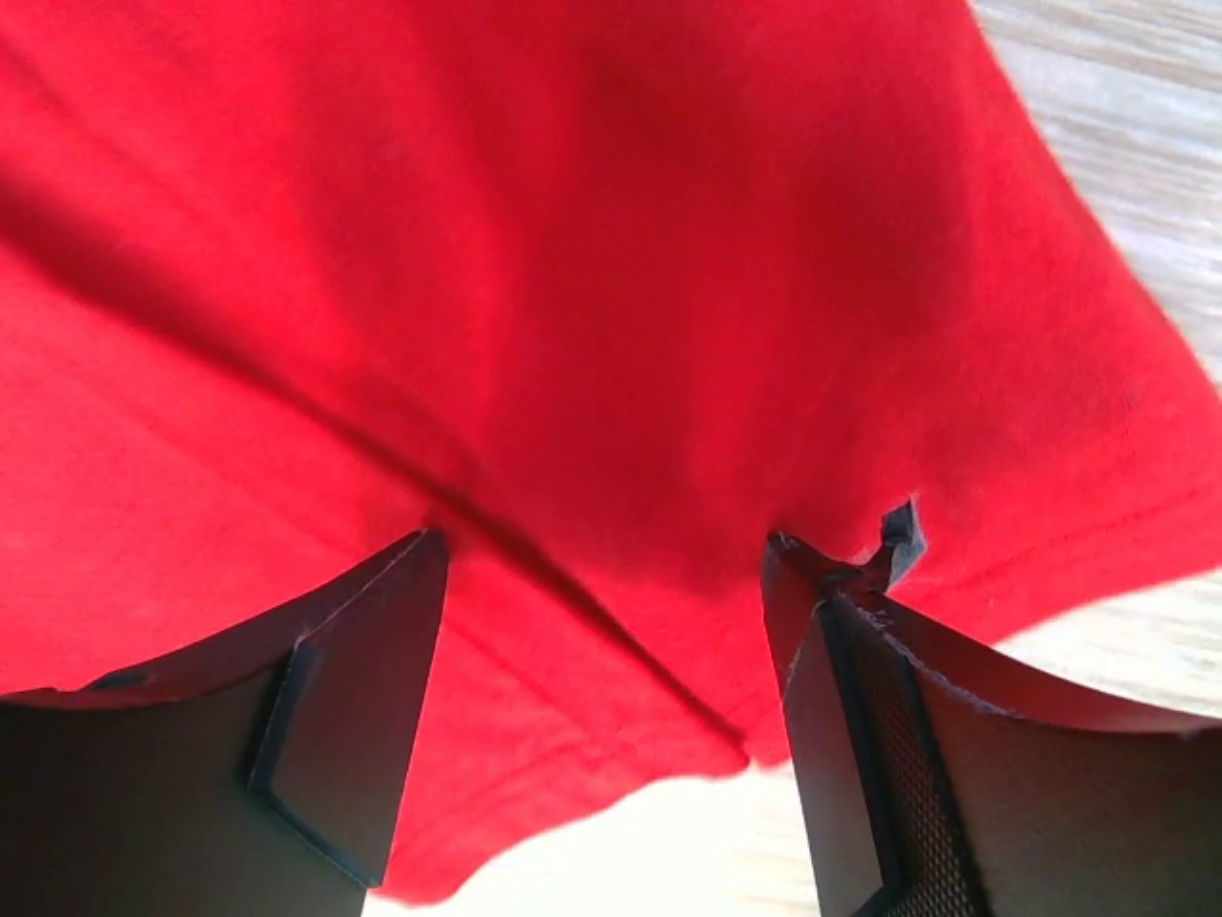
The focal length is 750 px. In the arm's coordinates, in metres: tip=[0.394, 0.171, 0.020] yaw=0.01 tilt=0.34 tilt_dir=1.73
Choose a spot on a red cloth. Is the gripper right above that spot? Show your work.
Red cloth: pixel (608, 287)
Where the gripper would land: (600, 542)
Error right in the picture ≈ 0.002 m
Error up in the picture ≈ 0.052 m
Picture right, in the arm's axes = (cos(yaw), sin(yaw)) = (cos(0.01), sin(0.01)) = (1.000, 0.010)
Picture up, in the arm's axes = (-sin(yaw), cos(yaw)) = (-0.010, 1.000)
Move = error right × picture right + error up × picture up = 0.002 × (1.000, 0.010) + 0.052 × (-0.010, 1.000) = (0.001, 0.052) m
Target = tip + move = (0.394, 0.171) + (0.001, 0.052) = (0.395, 0.223) m
Distance to move = √(0.001² + 0.052²) = 0.052 m
Lined up (within 0.02 m)? 0.052 ≥ 0.02, so no
